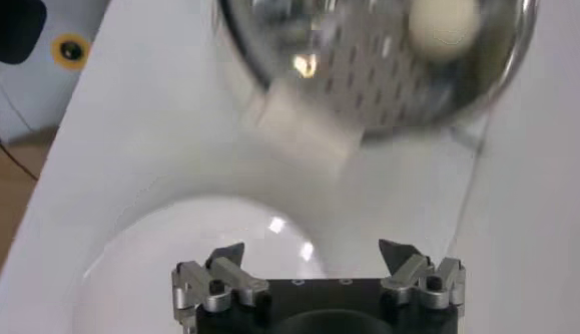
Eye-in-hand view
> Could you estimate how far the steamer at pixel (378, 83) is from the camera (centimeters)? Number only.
33.8
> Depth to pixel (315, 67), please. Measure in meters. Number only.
0.316
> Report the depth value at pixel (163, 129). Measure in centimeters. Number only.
41.6
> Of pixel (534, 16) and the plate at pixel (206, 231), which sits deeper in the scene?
plate at pixel (206, 231)
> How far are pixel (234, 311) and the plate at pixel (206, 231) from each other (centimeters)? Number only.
28.6
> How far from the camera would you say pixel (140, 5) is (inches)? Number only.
16.1
